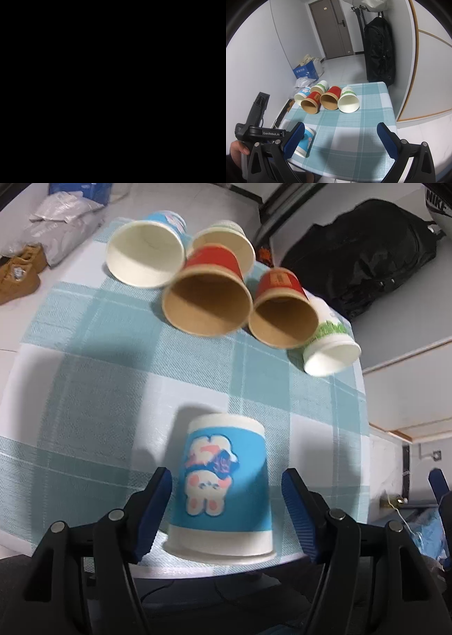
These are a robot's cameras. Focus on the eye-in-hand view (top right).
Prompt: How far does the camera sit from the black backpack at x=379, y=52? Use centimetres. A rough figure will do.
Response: About 35 centimetres

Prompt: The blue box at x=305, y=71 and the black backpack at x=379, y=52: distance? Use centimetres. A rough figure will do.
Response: About 113 centimetres

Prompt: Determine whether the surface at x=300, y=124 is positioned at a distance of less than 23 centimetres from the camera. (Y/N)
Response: Y

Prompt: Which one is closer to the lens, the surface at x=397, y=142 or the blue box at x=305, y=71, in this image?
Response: The surface at x=397, y=142

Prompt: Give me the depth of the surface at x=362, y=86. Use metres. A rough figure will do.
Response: About 0.38 metres

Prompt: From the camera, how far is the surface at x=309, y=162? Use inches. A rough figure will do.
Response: About 7 inches

